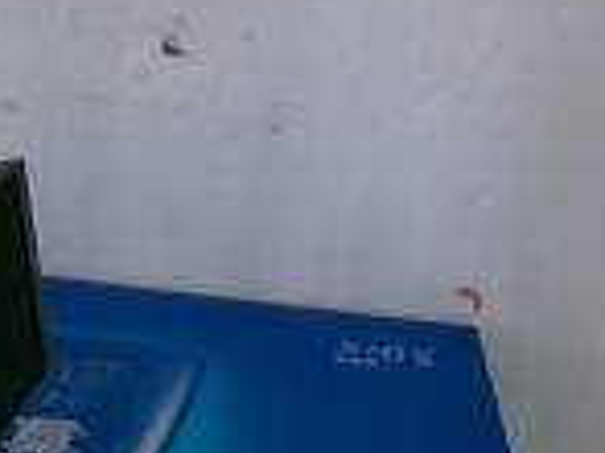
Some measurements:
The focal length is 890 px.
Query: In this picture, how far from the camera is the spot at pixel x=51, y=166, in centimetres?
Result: Around 30.8 centimetres
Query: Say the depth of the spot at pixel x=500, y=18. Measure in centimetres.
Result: Around 28.5 centimetres
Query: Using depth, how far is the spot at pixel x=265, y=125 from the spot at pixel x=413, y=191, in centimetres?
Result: Around 5.5 centimetres
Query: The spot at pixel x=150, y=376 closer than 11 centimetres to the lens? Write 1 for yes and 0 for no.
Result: 0
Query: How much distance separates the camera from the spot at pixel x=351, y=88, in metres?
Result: Around 0.295 metres
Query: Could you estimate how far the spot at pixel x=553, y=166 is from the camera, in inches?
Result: Around 11.8 inches
